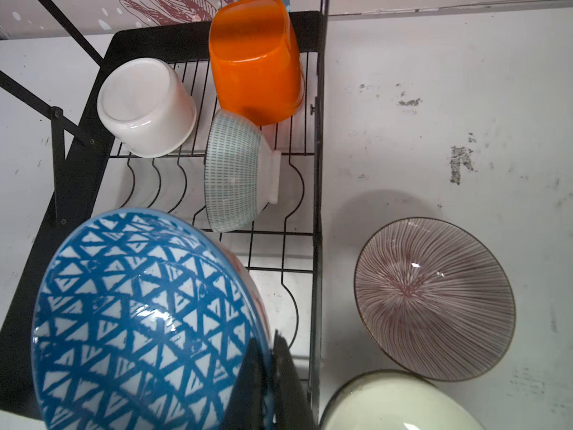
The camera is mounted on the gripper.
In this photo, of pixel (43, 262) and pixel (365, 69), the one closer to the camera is pixel (43, 262).
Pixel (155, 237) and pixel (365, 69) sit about 346 mm from each other.
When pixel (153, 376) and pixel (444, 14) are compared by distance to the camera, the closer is pixel (153, 376).
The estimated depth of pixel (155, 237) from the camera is 116 mm.
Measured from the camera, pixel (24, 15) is 435 mm away.
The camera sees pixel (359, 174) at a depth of 296 mm.
